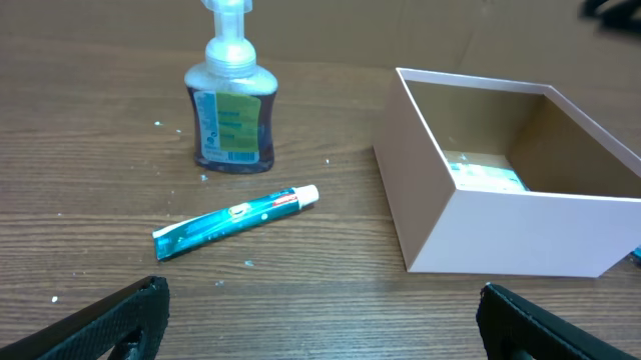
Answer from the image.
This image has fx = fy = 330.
the surface at (246, 170) → the surface at (433, 224) length (cm)	19.4
the surface at (224, 330) distance from lens (cm)	22.5
camera-nearest of the surface at (246, 170) and the surface at (433, 224)	surface at (433, 224)
distance from camera to the surface at (43, 297) (cm)	22.5
lens-to-surface at (172, 309) distance (cm)	23.1
lens-to-surface at (145, 321) distance (cm)	8.5
estimated depth of the surface at (180, 182) (cm)	32.3
the surface at (180, 182) / the surface at (43, 297) distance (cm)	13.8
